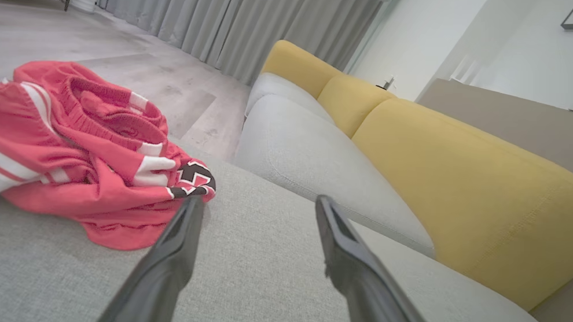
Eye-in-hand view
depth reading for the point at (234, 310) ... 0.22 m
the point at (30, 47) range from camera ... 1.35 m
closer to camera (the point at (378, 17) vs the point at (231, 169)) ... the point at (231, 169)
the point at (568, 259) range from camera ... 0.75 m
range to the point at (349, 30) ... 3.66 m
